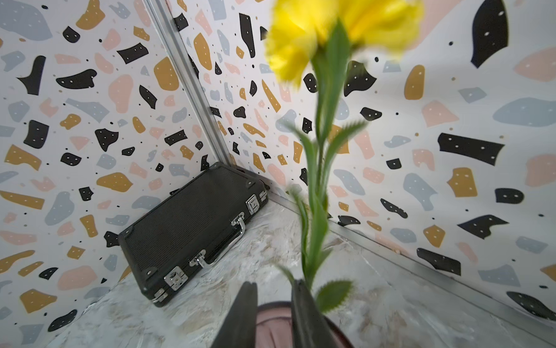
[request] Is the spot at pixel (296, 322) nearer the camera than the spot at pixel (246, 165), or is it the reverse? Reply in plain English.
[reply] the spot at pixel (296, 322)
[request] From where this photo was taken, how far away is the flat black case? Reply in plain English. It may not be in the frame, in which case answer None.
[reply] Around 44.8 centimeters.
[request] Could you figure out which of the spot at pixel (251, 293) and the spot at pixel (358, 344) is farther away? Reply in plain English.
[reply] The spot at pixel (358, 344) is farther.
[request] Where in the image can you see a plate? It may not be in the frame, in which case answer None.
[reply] None
